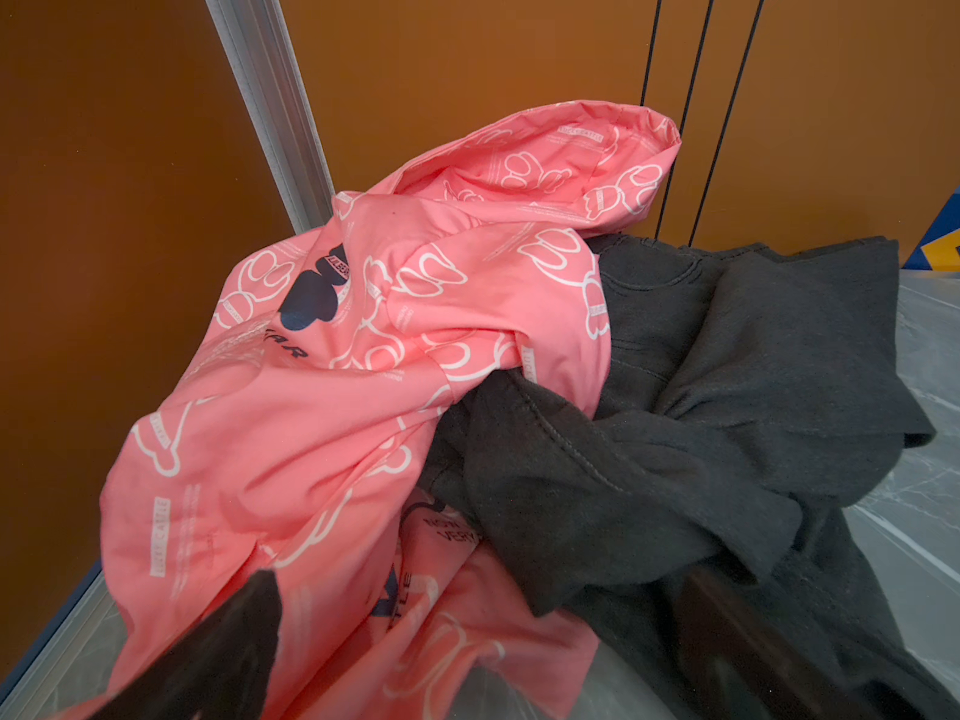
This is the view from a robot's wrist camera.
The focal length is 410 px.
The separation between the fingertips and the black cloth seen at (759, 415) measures 16 centimetres.
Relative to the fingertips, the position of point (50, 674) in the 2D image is lower.
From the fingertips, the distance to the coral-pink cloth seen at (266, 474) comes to 11 centimetres.
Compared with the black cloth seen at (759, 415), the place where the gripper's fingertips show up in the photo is lower.
